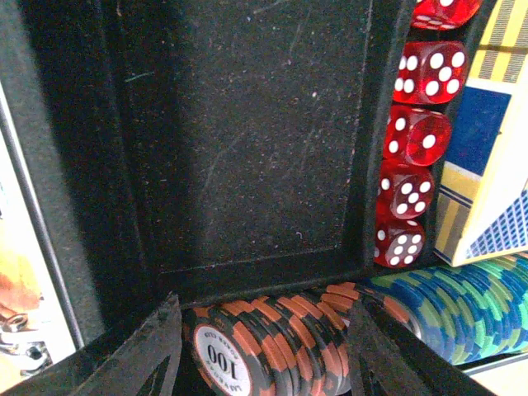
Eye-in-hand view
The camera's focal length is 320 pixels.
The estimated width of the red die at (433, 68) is 0.021 metres.
